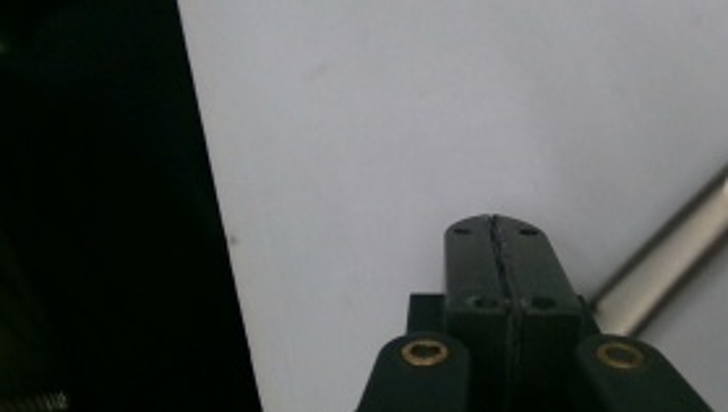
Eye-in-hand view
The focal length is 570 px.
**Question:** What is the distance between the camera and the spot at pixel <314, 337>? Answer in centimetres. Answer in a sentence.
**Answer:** The camera is separated from the spot at pixel <314, 337> by 11.7 cm.

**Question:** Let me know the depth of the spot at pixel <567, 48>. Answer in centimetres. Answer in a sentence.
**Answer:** The distance between the lens and the spot at pixel <567, 48> is 12.6 cm.

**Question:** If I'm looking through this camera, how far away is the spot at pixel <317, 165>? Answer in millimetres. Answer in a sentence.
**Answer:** The camera is separated from the spot at pixel <317, 165> by 131 mm.

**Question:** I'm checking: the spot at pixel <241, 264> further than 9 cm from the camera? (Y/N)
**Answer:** Y

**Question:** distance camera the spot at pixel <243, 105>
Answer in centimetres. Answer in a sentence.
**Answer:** The camera is separated from the spot at pixel <243, 105> by 14.2 cm.

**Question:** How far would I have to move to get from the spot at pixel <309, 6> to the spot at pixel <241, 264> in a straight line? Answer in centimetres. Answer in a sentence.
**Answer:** Taking depth into account, the spot at pixel <309, 6> and the spot at pixel <241, 264> are 6.8 cm apart.

